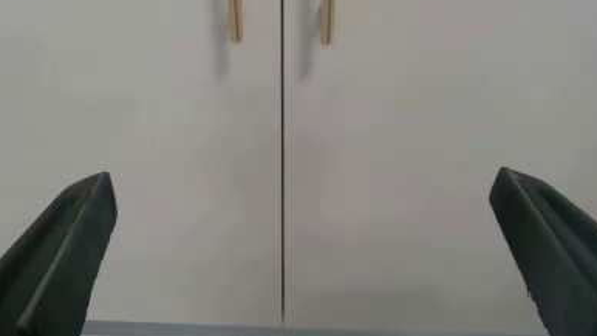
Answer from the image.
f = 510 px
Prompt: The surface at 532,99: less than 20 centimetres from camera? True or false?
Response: False

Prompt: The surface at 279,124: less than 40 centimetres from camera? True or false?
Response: False

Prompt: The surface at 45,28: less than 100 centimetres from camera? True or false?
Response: True

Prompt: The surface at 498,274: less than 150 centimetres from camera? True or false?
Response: True

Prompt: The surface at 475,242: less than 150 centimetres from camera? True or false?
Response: True

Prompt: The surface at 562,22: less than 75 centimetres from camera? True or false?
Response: True

